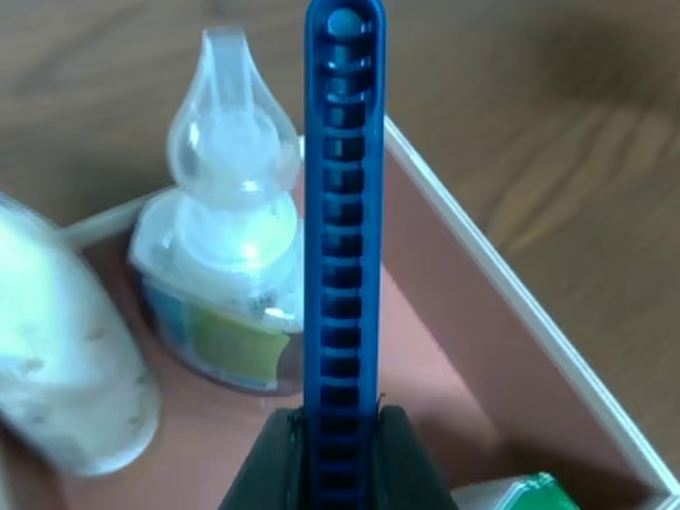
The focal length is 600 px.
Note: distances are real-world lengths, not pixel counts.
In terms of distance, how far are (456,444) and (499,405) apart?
0.029 meters

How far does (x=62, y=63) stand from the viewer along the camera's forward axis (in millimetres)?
374

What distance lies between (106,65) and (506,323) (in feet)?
0.968

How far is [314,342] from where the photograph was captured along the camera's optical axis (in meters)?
0.085

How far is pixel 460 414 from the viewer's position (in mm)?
300

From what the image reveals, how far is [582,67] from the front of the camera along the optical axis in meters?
0.436

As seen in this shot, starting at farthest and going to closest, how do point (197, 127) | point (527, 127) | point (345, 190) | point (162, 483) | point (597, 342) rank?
point (527, 127), point (597, 342), point (162, 483), point (197, 127), point (345, 190)

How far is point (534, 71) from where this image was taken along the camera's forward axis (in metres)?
0.427

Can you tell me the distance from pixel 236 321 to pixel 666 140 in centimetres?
34.4

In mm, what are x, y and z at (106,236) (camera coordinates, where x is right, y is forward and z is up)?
(-92, 233, 7)

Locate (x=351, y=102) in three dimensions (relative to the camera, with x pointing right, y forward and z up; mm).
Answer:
(1, 78, 20)

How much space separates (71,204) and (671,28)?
46.2 cm

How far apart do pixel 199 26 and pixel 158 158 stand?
4.53 inches

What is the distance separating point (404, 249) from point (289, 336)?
10.3cm

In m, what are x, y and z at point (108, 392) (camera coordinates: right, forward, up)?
(-0.066, 0.172, -0.039)

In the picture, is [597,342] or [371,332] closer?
[371,332]

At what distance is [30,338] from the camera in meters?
0.131

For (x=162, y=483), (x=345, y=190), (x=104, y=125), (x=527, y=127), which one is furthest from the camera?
(x=527, y=127)

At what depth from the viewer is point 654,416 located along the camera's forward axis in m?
0.315

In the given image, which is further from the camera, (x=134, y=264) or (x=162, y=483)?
(x=162, y=483)

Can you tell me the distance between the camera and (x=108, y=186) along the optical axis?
1.104 feet

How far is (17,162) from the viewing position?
33.6 centimetres

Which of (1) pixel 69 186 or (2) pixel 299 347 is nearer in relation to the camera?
(2) pixel 299 347
